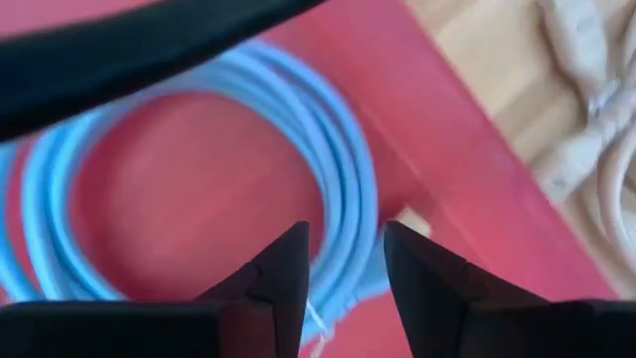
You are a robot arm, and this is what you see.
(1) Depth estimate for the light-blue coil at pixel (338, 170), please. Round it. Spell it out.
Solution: Thirteen centimetres
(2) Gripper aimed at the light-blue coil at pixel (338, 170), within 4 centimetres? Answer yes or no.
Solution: Yes
